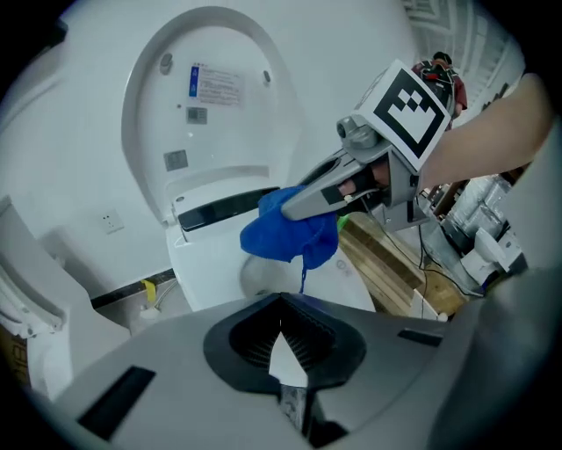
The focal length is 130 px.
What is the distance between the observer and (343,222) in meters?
0.861

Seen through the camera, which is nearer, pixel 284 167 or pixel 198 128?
pixel 198 128

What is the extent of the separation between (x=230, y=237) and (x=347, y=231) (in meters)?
0.969

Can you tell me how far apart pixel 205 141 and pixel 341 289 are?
497 millimetres

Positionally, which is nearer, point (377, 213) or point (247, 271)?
point (377, 213)

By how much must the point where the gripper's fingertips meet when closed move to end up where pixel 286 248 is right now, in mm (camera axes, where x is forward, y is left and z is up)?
(70, -1, 24)

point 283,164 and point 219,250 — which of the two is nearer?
point 219,250

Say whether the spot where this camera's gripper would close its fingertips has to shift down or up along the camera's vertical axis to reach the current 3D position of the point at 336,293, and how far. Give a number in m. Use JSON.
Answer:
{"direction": "down", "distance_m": 0.120}

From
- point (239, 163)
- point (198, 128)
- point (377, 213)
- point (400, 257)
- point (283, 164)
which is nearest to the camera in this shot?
point (377, 213)

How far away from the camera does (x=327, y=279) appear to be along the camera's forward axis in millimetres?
327

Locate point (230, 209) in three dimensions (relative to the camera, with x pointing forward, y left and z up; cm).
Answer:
(30.9, 12.1, 4.1)

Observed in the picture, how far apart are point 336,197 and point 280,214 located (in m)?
0.072

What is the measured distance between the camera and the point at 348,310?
6.9 centimetres

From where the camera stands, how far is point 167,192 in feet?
0.809

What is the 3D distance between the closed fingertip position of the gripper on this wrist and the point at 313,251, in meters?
0.080

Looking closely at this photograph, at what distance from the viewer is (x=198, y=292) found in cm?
20.7

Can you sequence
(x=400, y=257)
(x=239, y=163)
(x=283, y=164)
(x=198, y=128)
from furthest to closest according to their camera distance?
(x=400, y=257) → (x=283, y=164) → (x=239, y=163) → (x=198, y=128)

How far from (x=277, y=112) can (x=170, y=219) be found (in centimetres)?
42.3

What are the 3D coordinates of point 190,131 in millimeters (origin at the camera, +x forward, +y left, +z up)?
(228, 204, 216)

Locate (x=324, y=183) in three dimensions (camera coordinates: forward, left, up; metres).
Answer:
(0.123, -0.043, 0.042)

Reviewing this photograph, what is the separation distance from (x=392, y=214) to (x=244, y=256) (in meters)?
0.295

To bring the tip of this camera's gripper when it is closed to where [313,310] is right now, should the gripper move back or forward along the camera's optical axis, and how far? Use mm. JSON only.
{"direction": "back", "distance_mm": 37}

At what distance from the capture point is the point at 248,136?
1.082 ft

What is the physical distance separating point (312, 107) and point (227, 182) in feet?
1.753

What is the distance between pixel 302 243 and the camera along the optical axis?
0.174 metres

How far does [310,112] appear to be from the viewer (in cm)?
50.2

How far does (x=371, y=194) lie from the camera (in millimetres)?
144
